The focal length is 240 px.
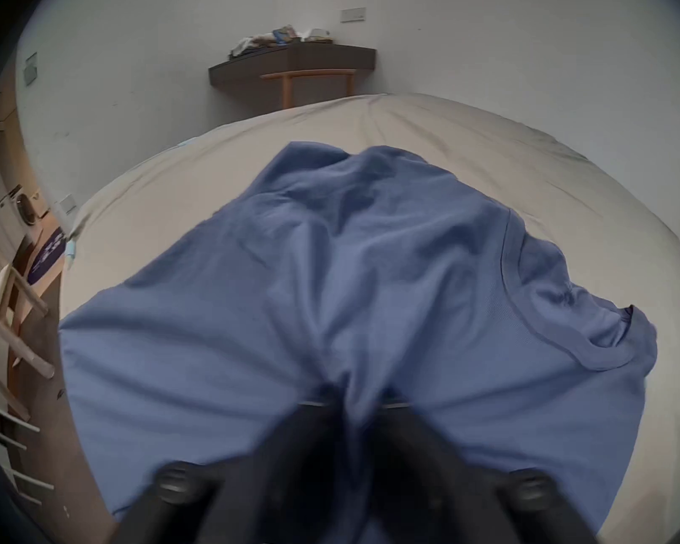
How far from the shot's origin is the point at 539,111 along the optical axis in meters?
0.67

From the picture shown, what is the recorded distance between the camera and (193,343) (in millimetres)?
140

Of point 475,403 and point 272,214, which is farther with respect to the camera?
point 272,214

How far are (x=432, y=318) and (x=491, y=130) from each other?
2.267ft

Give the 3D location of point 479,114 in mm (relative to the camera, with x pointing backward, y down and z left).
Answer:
(-715, -639, -538)

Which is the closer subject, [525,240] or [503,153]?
[525,240]

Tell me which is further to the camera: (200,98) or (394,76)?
(200,98)

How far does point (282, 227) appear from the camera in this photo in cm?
18.7

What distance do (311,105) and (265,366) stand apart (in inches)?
27.32

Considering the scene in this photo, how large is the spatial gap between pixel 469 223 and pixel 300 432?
188mm

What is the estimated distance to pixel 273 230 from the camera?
0.19 meters

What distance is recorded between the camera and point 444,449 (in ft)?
0.20

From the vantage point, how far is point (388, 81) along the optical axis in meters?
1.09

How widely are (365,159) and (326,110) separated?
425 millimetres

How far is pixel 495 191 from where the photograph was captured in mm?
244

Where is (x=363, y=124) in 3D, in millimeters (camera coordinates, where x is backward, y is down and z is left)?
(-413, -289, -40)

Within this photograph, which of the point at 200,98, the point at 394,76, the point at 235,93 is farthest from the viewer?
the point at 235,93

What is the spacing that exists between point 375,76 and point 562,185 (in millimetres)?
1305

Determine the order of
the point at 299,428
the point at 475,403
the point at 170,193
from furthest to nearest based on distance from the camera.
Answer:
the point at 170,193
the point at 475,403
the point at 299,428

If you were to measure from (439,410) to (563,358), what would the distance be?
106mm

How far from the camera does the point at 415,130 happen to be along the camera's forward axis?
15.87 inches

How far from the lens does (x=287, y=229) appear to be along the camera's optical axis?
186 millimetres

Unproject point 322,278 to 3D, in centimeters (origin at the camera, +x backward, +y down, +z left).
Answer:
(-16.0, 0.4, 1.2)
